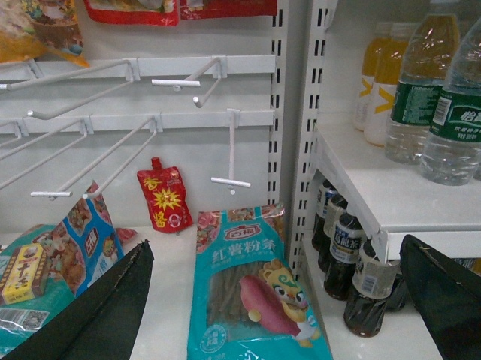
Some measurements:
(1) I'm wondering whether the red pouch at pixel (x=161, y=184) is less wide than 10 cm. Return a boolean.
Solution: True
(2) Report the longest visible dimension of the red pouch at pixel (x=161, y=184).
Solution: ~17.5 cm.
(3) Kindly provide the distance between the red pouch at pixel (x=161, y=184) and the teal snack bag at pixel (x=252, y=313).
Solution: ~33.9 cm.
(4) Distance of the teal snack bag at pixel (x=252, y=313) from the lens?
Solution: ~45.1 cm.
